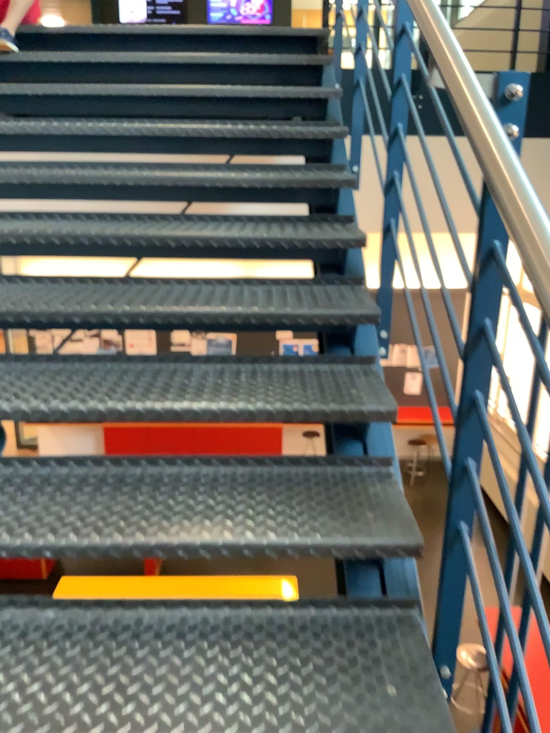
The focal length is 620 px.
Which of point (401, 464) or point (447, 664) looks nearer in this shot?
point (447, 664)

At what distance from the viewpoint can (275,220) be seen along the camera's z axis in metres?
2.20

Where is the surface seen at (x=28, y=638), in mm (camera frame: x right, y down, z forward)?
(-476, 543, 1202)

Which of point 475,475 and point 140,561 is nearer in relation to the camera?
point 475,475

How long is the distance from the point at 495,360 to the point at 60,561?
0.92 metres

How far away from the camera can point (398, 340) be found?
1691mm

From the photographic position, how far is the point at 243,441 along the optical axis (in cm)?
163

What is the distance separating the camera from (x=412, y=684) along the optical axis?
1105 millimetres

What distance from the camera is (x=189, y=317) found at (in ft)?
5.71

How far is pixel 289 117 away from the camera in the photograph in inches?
108

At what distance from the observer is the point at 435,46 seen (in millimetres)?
889

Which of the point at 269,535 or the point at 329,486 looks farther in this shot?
the point at 329,486

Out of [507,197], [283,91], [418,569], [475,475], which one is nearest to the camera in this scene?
[507,197]

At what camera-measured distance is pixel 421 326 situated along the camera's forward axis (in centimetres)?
154

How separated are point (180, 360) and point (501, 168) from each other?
1154 mm

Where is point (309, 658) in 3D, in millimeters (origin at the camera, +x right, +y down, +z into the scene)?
(66, 555, 1146)

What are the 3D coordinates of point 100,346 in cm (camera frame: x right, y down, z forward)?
(-49, -3, 175)

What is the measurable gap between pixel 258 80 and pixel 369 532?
7.95 ft

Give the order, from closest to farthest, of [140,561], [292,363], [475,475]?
1. [475,475]
2. [140,561]
3. [292,363]

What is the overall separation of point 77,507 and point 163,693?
1.44ft

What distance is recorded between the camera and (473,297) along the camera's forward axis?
112cm

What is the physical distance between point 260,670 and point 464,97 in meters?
0.99

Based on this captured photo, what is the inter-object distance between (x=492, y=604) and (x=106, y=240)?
5.26 feet
